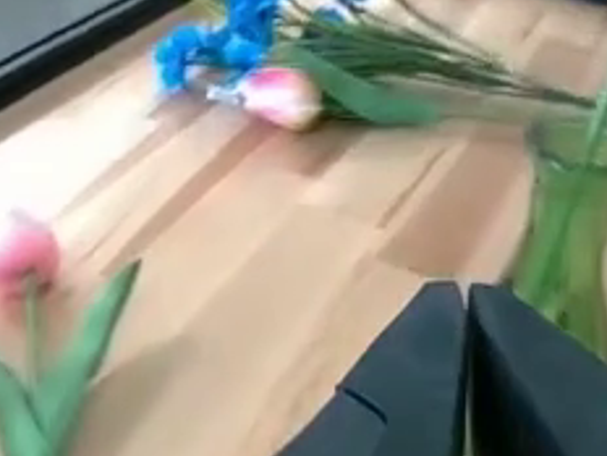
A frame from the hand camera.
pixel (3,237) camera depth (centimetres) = 36.3
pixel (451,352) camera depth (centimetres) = 8.2
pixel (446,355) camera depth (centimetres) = 8.1
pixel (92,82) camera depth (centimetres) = 52.6
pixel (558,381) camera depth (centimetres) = 7.6
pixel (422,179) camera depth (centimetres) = 44.9
